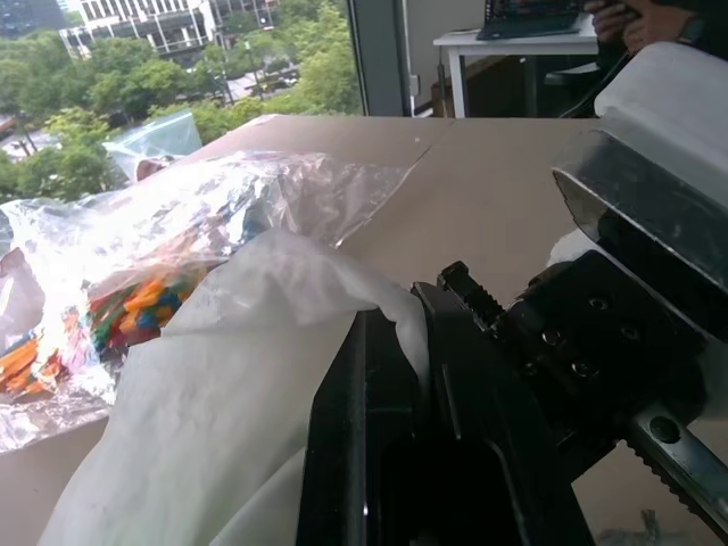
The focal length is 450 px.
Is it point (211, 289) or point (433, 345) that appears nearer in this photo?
point (433, 345)

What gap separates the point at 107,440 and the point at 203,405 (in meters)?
0.03

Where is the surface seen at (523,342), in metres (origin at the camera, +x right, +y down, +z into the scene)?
(0.034, 0.014, 0.096)

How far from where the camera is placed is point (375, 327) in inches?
2.94

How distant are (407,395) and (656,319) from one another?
0.200 feet

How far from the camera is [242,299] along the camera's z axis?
10.3 centimetres

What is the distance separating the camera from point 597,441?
0.305 ft

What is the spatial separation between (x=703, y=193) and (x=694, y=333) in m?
0.03

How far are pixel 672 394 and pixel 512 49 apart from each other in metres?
1.03

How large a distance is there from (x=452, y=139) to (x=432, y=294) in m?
0.56

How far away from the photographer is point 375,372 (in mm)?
65

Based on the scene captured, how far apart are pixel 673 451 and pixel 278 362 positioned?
7.9 centimetres

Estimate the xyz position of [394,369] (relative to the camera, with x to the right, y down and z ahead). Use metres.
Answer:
(0.004, 0.014, 0.066)

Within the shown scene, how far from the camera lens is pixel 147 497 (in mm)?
94

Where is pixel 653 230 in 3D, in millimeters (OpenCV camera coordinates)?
(50, -8, 76)

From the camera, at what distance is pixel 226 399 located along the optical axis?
0.320 feet

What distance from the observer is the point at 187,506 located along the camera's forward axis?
88 mm

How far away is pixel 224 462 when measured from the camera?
9.0 centimetres

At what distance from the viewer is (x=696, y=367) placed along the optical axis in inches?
3.54

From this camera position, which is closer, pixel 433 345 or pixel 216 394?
pixel 433 345
